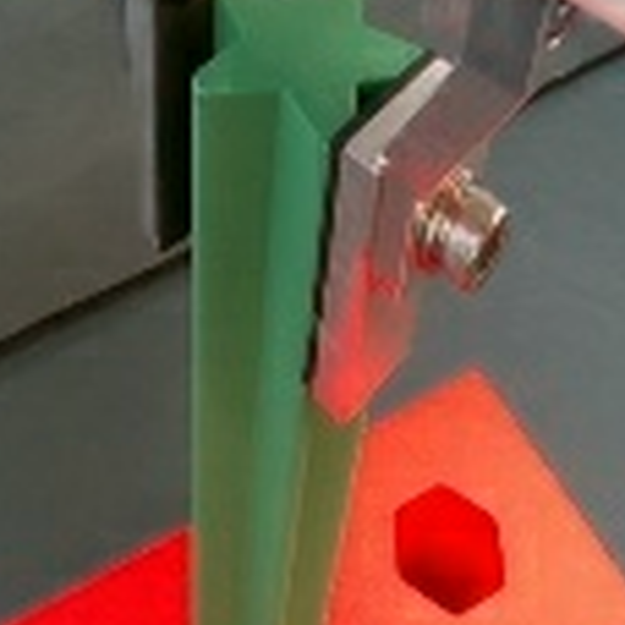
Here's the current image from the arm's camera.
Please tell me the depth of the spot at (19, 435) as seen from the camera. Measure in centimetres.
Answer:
32.7
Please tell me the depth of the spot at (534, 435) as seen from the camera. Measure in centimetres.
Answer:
36.0
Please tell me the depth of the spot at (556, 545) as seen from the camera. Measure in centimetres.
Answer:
27.0
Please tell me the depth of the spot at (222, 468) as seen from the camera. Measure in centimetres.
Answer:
16.6
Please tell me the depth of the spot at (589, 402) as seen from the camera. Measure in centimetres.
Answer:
37.2
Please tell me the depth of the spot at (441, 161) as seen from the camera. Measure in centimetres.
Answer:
11.4
